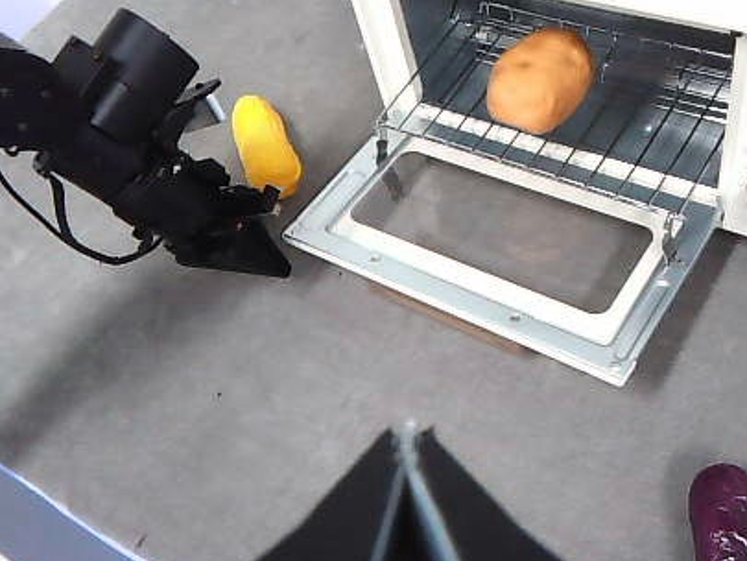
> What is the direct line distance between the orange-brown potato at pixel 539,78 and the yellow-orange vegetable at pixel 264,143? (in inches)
The distance is about 10.6 inches.
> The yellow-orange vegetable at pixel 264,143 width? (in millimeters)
Around 49 millimeters, I'd say.
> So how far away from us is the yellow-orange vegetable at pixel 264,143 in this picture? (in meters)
Somewhere near 0.735 meters.
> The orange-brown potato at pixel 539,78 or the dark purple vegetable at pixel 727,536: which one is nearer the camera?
The dark purple vegetable sits closer.
